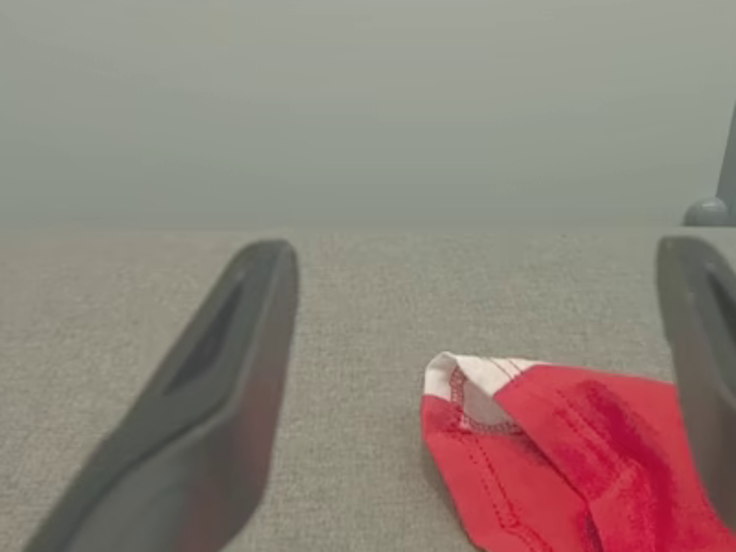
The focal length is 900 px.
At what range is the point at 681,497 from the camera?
0.27 m

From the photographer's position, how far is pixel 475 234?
477mm

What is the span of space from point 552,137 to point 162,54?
0.32m

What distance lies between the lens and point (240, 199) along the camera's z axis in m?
0.77

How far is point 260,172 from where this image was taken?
2.481 feet

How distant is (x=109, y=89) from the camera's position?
0.72m

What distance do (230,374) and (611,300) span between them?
347mm

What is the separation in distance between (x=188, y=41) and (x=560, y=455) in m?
0.50

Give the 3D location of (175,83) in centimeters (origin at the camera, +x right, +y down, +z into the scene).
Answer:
(-14.8, -15.0, 71.4)

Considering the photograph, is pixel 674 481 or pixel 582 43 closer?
pixel 674 481

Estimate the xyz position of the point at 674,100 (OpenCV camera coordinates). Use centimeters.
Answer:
(25.9, -14.9, 72.8)

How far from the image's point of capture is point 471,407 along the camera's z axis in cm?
31.8

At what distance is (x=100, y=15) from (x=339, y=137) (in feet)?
0.66

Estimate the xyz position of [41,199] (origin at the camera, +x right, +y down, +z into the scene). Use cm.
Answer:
(-26.1, -6.4, 76.4)

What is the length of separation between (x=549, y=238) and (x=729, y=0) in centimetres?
35.0

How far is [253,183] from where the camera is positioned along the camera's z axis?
0.76m

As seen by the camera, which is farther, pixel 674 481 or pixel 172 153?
pixel 172 153

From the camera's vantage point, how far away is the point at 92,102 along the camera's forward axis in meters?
0.72

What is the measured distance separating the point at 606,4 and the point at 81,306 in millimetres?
469

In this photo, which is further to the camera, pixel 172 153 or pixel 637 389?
pixel 172 153

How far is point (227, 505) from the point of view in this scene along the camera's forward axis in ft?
0.28
